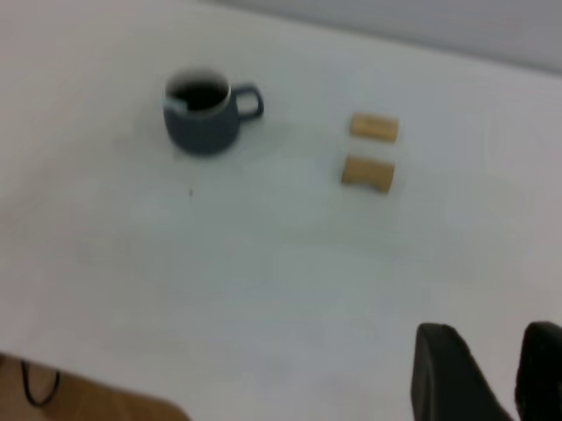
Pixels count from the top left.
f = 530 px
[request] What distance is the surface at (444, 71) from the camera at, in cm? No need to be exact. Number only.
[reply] 77
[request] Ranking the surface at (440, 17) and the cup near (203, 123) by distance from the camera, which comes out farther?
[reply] surface at (440, 17)
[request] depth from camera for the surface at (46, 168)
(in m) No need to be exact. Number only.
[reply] 0.67
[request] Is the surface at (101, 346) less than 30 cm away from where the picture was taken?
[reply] No.
